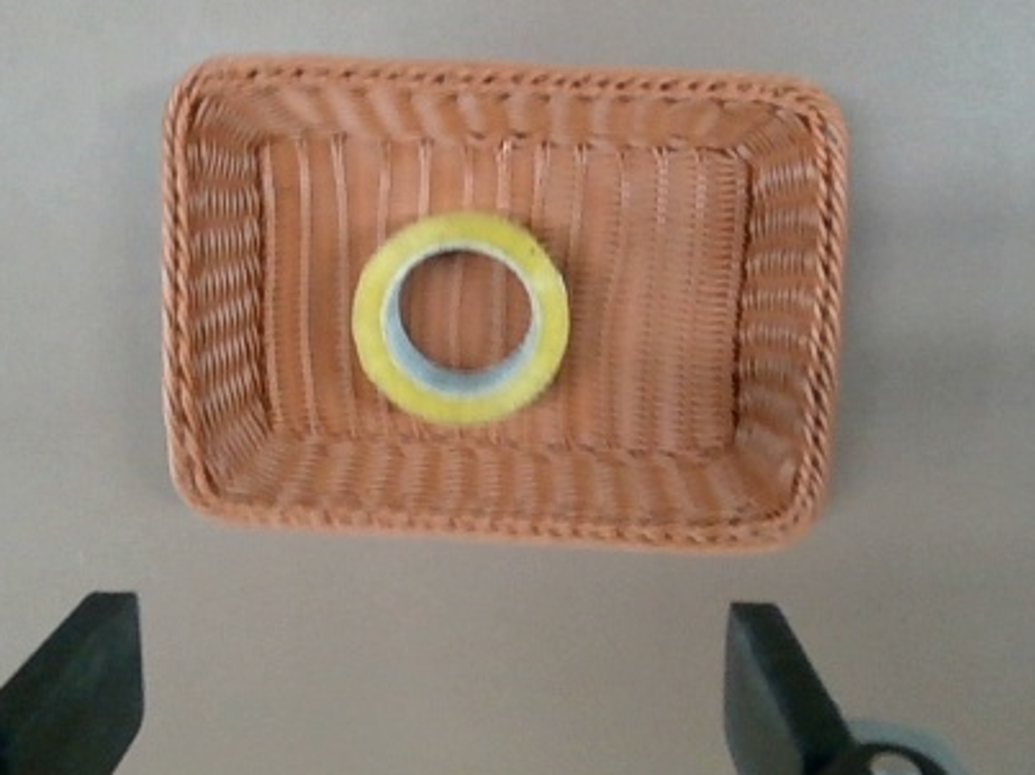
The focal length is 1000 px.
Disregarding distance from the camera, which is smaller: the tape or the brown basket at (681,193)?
tape

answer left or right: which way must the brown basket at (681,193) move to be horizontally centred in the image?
left

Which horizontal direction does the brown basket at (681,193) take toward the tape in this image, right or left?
left

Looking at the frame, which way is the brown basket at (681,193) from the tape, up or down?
up

